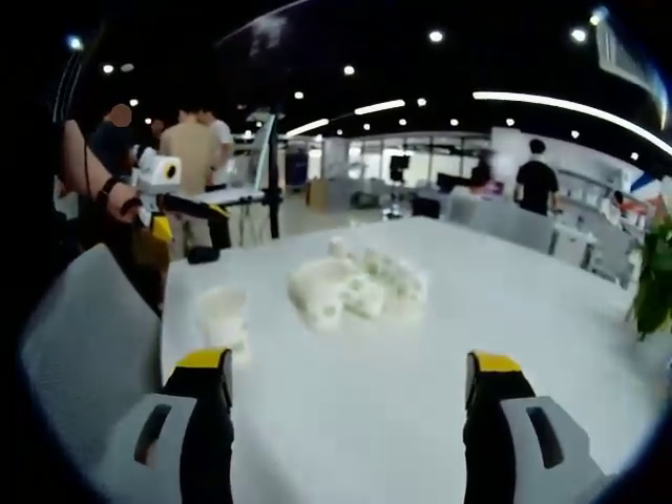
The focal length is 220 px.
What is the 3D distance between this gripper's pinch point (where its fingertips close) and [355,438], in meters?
0.12

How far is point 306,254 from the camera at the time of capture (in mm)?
576

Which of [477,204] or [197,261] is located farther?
[477,204]

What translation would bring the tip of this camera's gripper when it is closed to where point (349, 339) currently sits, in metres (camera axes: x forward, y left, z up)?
(0.161, 0.009, -0.060)

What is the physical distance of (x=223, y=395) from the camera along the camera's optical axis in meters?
0.07

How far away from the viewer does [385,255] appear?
1.230 feet

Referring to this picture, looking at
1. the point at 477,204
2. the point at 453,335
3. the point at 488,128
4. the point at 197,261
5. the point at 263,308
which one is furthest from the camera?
the point at 488,128

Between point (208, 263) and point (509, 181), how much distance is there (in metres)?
3.42

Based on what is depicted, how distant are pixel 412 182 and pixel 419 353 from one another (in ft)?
18.50

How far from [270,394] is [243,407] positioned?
35 mm

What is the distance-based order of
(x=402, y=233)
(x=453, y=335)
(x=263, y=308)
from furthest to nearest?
(x=402, y=233) → (x=263, y=308) → (x=453, y=335)

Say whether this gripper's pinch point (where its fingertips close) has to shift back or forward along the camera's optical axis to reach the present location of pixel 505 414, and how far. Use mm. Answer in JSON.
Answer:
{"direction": "back", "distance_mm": 83}

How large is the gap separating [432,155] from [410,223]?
4.87 m

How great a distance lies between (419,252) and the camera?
633 millimetres

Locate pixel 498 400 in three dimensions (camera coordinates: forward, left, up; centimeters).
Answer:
(5.3, -5.4, -5.2)

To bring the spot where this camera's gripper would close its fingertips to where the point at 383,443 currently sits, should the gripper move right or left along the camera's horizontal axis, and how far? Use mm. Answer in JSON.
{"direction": "right", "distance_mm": 22}

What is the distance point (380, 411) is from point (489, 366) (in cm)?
15.6

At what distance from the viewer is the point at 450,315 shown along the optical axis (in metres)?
0.34

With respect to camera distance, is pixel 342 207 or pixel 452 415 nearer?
pixel 452 415

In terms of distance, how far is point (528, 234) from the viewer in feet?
2.56

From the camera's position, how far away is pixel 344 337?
292 millimetres

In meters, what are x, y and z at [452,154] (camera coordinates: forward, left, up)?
(4.572, -2.541, 2.439)

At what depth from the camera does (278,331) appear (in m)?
0.29

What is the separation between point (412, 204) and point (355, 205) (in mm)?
1437

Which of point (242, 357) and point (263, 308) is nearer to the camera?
point (242, 357)

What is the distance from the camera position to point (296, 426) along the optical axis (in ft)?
0.53

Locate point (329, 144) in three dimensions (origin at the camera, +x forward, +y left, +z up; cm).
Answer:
(516.5, 45.7, 283.3)
